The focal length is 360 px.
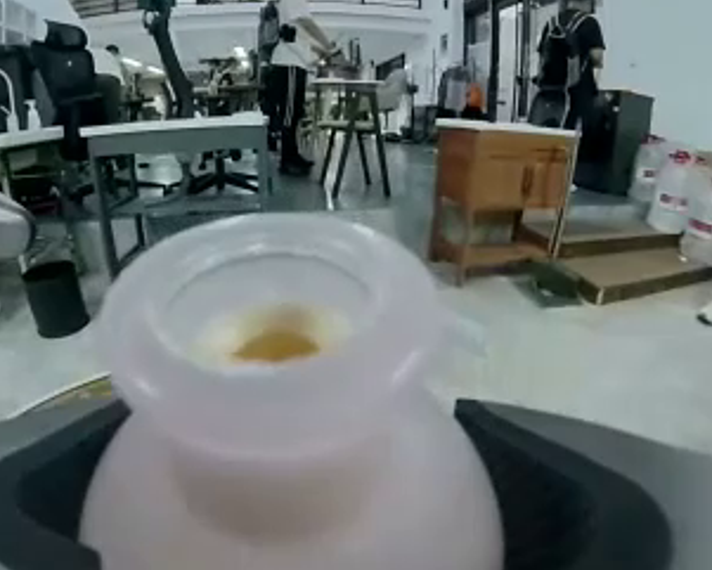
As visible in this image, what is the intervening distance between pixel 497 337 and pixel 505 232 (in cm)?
92.7

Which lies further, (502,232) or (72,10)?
(72,10)

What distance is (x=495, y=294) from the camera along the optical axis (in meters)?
1.664

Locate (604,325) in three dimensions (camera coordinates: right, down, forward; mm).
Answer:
(1077, 197, 1436)

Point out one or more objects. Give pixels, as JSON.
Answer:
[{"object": "container", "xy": [287, 415]}]

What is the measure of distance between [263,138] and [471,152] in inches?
34.78

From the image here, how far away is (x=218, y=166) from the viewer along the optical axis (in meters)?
1.763

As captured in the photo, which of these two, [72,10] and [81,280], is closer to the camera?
[81,280]

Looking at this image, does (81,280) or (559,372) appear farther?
(81,280)

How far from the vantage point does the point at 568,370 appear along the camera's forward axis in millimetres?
1182

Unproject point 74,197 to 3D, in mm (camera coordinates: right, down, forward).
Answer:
(-1528, -443, 1535)

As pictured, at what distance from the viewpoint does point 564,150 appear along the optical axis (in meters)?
1.499

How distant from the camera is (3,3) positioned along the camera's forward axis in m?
1.680

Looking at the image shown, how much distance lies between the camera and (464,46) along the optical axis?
18.750ft

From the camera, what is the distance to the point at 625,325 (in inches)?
56.26

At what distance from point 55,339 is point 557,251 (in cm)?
222.1

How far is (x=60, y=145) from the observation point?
131.4 cm

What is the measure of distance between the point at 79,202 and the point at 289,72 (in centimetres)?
181.9
